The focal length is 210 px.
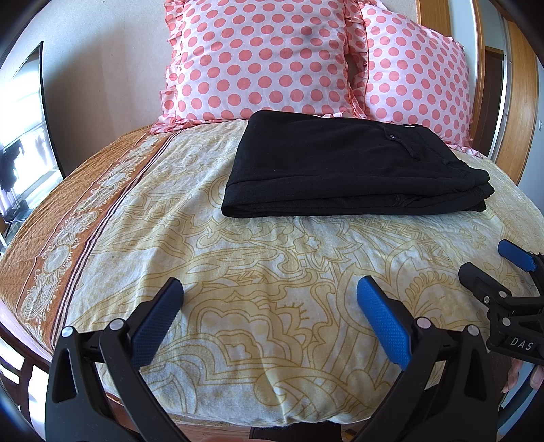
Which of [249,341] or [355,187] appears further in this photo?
[355,187]

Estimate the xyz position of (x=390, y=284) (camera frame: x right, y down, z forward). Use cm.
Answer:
(7.5, 3.9, 11.5)

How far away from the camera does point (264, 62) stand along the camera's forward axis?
356mm

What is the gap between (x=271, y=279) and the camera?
12.3 cm

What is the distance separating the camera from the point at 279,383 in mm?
76

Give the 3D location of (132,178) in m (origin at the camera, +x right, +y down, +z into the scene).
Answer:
(-0.188, -0.060, 0.235)

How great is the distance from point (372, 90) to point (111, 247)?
0.58 meters

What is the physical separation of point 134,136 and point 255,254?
50.9 cm

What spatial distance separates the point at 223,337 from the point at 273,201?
104mm

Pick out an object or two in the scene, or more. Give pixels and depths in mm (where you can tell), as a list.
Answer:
- black pants (343, 170)
- cream bedspread (258, 272): 127 mm

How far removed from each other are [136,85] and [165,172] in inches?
19.97

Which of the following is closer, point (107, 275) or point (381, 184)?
point (107, 275)

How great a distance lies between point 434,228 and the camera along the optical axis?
0.15m

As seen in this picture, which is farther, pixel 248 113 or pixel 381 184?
pixel 248 113

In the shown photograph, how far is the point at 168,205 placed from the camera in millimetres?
183

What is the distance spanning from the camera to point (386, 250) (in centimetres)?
13.8

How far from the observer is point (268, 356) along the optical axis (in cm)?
8.7

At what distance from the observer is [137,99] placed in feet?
1.55
